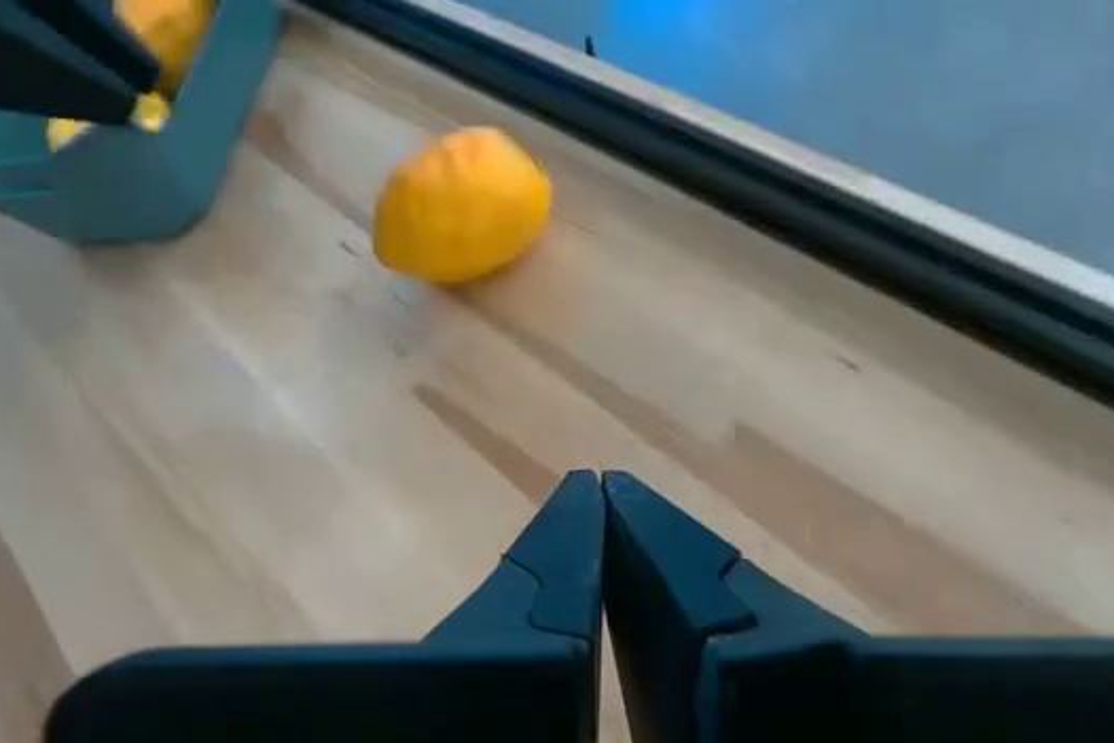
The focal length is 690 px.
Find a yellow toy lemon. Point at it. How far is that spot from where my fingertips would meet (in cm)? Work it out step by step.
Where the fingertips would meet: at (610, 501), depth ≈ 10.9 cm
Yellow toy lemon: at (462, 204), depth ≈ 26.7 cm
Ahead = object depth - fingertip depth = 26.7 - 10.9 = 15.8 cm
Right of the fingertips ≈ -4.2 cm
Down from the fingertips ≈ -8.8 cm
Straight-line distance = √(ahead² + right² + down²) = √(15.8² + (-4.2)² + (-8.8)²) = 18.6 cm
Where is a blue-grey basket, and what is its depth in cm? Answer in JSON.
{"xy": [123, 187], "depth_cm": 33.6}
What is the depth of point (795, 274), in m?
0.266
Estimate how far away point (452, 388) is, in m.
0.289
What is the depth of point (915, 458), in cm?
22.6
